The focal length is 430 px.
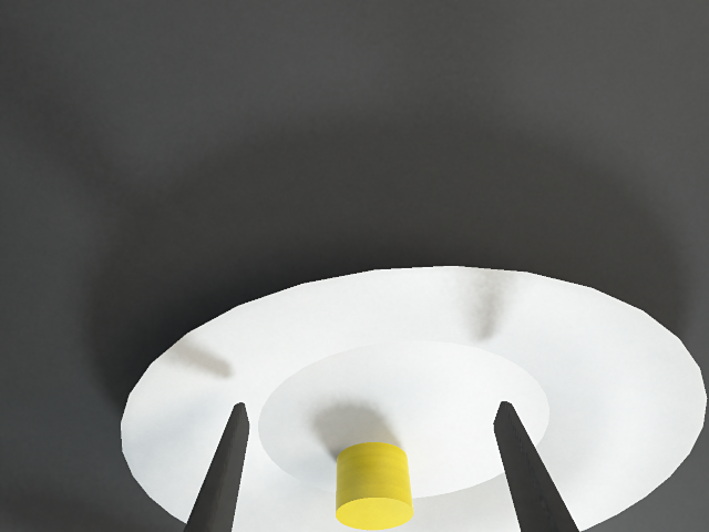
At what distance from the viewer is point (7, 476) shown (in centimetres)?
19.5

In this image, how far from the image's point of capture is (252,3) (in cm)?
8.2

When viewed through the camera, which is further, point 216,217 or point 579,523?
point 579,523

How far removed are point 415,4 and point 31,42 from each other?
7.6 centimetres

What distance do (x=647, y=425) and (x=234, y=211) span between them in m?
0.152

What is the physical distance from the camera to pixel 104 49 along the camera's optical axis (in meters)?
0.086

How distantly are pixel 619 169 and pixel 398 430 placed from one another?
11.8 centimetres

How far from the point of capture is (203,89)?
91 mm

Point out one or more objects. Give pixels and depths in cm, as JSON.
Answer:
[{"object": "cylinder", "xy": [373, 487], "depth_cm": 16.0}, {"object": "plate", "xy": [419, 397], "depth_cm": 15.5}]

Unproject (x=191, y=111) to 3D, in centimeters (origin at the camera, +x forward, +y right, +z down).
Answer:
(9.4, -3.6, -3.4)

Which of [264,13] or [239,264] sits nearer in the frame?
[264,13]

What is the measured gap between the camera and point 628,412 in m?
0.146

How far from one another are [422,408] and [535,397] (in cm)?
4.1

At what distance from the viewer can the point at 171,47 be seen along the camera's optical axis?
8.6cm

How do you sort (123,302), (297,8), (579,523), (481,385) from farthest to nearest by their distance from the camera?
(579,523) > (481,385) > (123,302) > (297,8)

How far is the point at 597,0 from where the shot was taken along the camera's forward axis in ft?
0.269

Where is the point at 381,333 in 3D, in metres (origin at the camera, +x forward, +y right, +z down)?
(0.128, 0.008, 0.020)

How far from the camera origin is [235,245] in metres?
0.117
